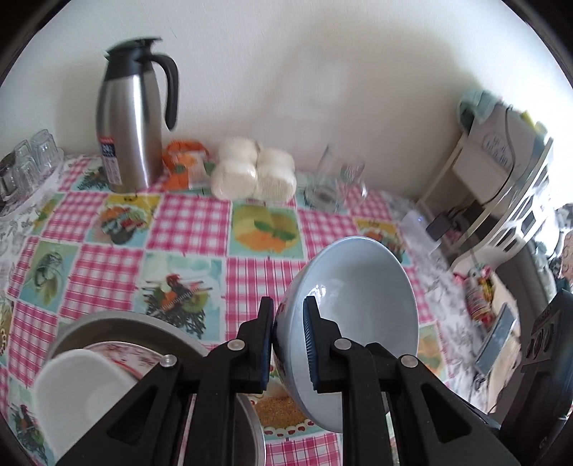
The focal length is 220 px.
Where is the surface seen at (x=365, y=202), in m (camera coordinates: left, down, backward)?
(-0.190, -0.103, -0.490)

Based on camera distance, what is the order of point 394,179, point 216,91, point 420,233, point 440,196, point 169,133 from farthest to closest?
point 440,196 > point 394,179 > point 420,233 > point 169,133 > point 216,91

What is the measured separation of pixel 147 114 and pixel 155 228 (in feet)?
0.621

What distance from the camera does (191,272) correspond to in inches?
10.73

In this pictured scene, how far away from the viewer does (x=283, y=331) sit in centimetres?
9.0

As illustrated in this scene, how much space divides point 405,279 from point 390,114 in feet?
1.565

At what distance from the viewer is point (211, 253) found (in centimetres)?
30.0

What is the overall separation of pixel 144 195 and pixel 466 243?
0.761 m

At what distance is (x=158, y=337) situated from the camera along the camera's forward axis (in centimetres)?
16.2

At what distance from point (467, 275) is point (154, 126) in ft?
2.646

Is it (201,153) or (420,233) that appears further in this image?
(420,233)

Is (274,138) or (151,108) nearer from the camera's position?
(151,108)

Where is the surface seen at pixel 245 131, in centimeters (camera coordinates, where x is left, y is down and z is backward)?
(9.0, -25.8, -44.0)

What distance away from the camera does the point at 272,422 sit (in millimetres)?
186

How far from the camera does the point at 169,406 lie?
48 millimetres

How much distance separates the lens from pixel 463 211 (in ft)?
2.270

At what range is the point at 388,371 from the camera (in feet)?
0.216

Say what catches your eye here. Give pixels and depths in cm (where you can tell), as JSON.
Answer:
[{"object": "pink checkered cloth", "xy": [186, 229], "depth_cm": 31.0}, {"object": "white dish", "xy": [75, 391]}, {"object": "steel thermos", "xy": [129, 125], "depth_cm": 23.8}]
